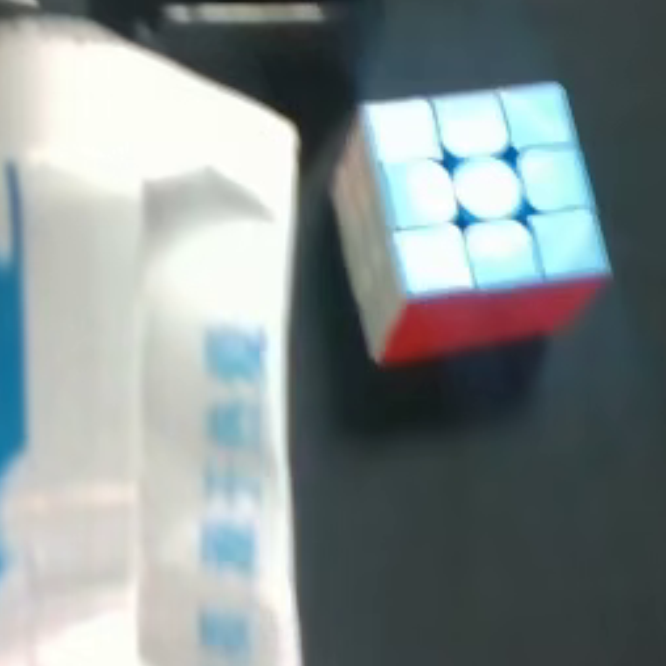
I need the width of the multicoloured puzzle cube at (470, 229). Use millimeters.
It measures about 72 millimeters.
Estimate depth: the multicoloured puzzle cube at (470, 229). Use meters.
Depth: 0.413 meters.
